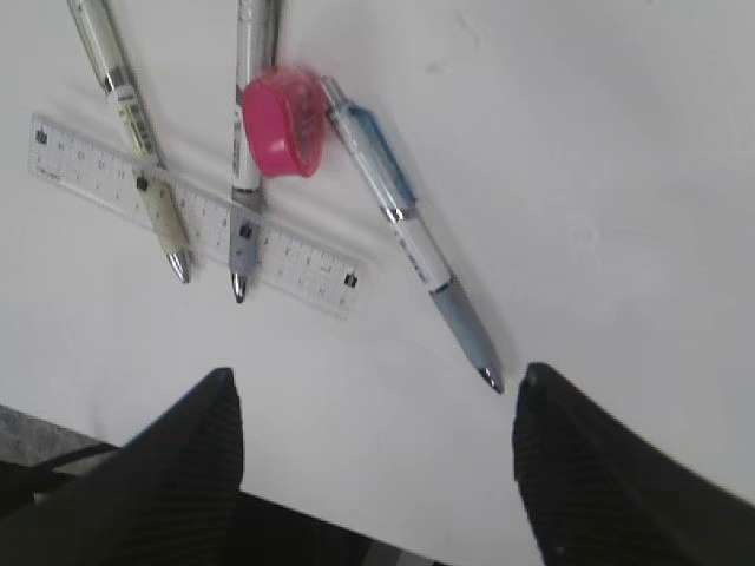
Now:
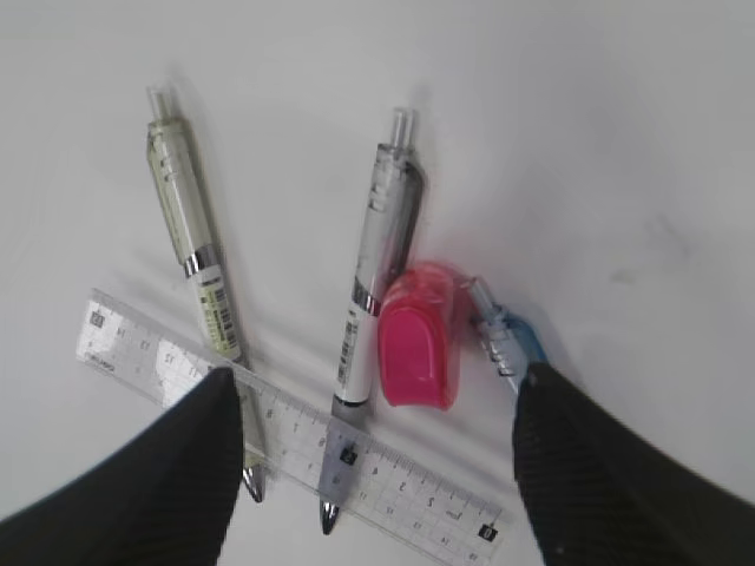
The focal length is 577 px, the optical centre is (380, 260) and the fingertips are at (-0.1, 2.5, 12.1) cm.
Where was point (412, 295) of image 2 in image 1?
[267, 79]
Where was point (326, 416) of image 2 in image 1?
[226, 202]
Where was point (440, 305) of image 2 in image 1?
[290, 88]
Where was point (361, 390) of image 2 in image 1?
[251, 179]
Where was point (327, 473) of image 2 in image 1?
[232, 248]
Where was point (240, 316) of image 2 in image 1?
[154, 130]
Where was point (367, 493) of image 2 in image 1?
[263, 260]
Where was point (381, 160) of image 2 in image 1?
out of view
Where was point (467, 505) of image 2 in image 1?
[334, 260]
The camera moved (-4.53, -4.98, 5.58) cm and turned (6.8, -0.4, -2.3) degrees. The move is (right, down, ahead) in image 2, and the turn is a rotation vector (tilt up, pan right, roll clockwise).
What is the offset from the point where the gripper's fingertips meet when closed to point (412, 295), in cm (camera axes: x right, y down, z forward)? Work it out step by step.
Match in image 1: (267, 79)
Lens distortion: small
Corrected for the turn = (267, 79) rotated by (-6.8, 0.4, 2.3) degrees = (280, 148)
Disparity in y = 148 - 295 = -147 px
Pixels from centre = 148 - 260 = -112 px
Depth = (focal length · move down - pixels from centre · move ahead) / disparity = (577 · (-4.98) - (-112) · 5.58) / (-147) = (-2873.46 - (-624.96)) / (-147) = -2248.5 / (-147) = 15.3 cm
Right of the camera = (x - centre x) · depth / focal length = (412 - 380) · 15.3 / 577 = 0.8 cm
Down from the camera = (y - centre y) · depth / focal length = (295 - 260) · 15.3 / 577 = 0.9 cm
Offset = (right, down, depth) - fingertips = (0.8, 0.9, 15.3) - (-0.1, 2.5, 12.1) = (0.9, -1.6, 3.2) cm
Between the fingers? no
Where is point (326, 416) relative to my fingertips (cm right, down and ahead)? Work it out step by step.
Match in image 1: (226, 202)
Lens distortion: small
Corrected for the turn = (226, 202) rotated by (-6.8, 0.4, 2.3) degrees = (232, 265)
Disparity in y = 265 - 416 = -151 px
Pixels from centre = 265 - 260 = 5 px
Depth = (focal length · move down - pixels from centre · move ahead) / disparity = (577 · (-4.98) - 5 · 5.58) / (-151) = (-2873.46 - 27.9) / (-151) = -2901.36 / (-151) = 19.2 cm
Right of the camera = (x - centre x) · depth / focal length = (326 - 380) · 19.2 / 577 = -1.8 cm
Down from the camera = (y - centre y) · depth / focal length = (416 - 260) · 19.2 / 577 = 5.2 cm
Offset = (right, down, depth) - fingertips = (-1.8, 5.2, 19.2) - (-0.1, 2.5, 12.1) = (-1.7, 2.7, 7.1) cm
Between the fingers? no
